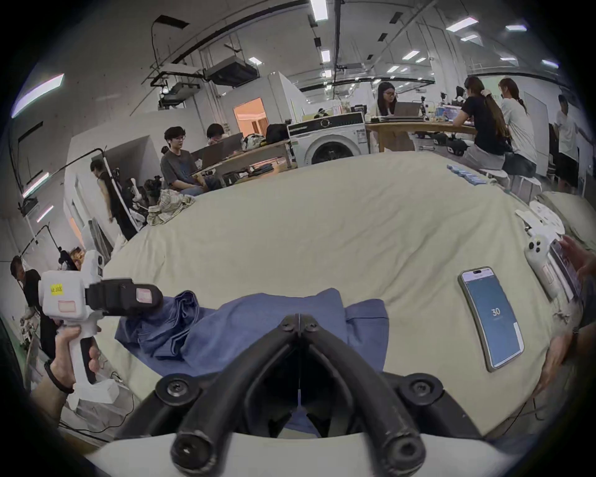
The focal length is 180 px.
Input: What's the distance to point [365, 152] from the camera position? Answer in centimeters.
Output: Roughly 120.0 cm from the viewpoint.
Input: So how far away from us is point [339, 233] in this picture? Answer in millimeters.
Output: Somewhere near 345 mm.
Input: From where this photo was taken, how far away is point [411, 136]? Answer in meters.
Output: Roughly 1.401 m.
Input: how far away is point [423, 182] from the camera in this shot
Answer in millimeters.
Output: Roughly 450 mm.
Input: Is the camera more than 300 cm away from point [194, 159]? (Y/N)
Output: N
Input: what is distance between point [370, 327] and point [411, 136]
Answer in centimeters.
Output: 202.9 cm or so.
